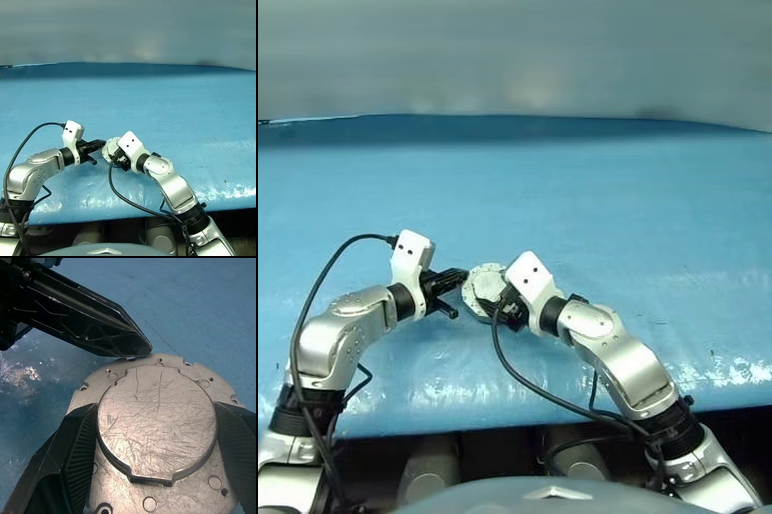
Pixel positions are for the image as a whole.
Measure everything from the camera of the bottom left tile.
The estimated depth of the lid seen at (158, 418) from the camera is 95 millimeters.
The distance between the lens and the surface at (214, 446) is 91 millimeters.
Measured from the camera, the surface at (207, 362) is 179 millimeters away.
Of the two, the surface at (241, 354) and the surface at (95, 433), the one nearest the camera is the surface at (95, 433).
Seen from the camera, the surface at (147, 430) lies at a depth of 91 millimeters.
